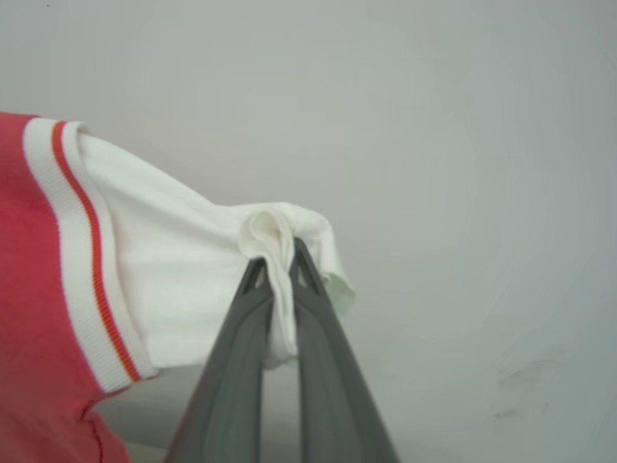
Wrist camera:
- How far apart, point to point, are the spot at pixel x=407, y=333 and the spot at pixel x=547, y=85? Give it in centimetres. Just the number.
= 25.6
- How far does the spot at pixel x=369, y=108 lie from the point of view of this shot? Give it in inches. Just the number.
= 10.7
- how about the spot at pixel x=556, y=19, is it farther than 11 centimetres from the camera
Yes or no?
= yes
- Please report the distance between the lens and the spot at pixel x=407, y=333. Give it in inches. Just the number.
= 13.6
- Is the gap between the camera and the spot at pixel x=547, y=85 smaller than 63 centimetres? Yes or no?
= yes
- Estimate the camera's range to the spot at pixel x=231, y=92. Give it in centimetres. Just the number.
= 26.9
